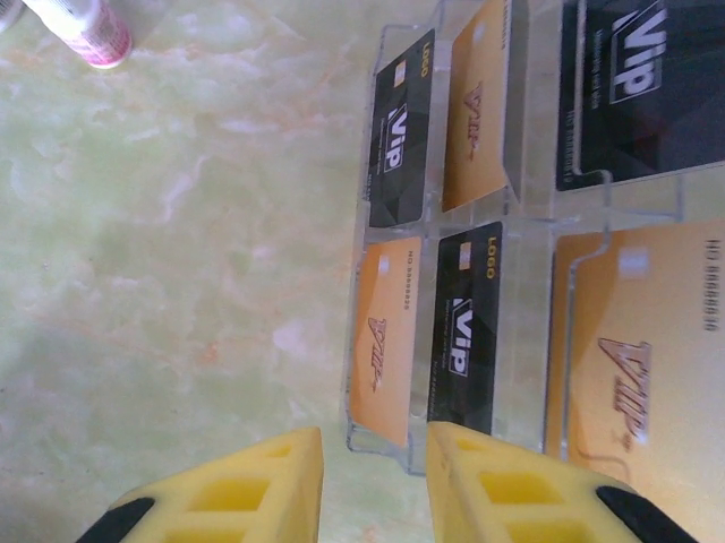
Would getting the credit cards seen at [634, 68] to the orange card seen at [380, 345] involve moving it closer to the camera or farther from the camera?
Farther
Taking the orange card seen at [380, 345] as the reference point, is the credit cards seen at [634, 68] to the right or to the left in the picture?
Right
Where is the orange card seen at [380, 345] vertically in the frame compared to the credit cards seen at [634, 68], up or down?
Down
